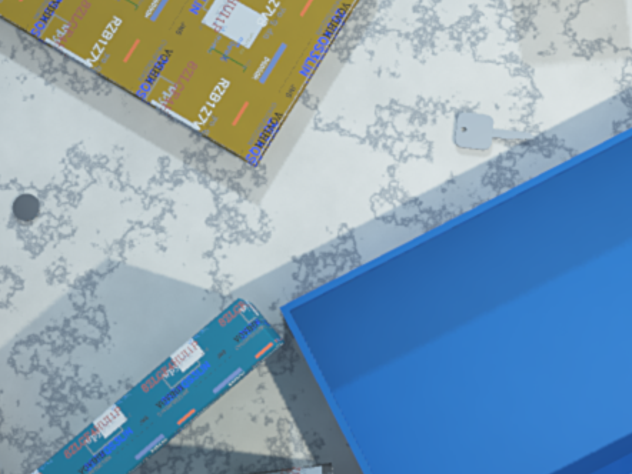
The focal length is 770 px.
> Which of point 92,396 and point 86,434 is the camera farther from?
That would be point 92,396.
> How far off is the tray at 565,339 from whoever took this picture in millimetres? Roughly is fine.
The tray at 565,339 sits about 542 mm away.
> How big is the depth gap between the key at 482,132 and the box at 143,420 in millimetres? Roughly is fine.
Close to 113 mm.
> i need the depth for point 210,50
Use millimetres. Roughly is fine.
It's roughly 555 mm from the lens.
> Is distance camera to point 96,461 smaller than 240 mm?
no
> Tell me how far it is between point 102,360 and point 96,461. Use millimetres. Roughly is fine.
roughly 112 mm
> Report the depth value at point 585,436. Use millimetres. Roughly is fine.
I'd say 534 mm.
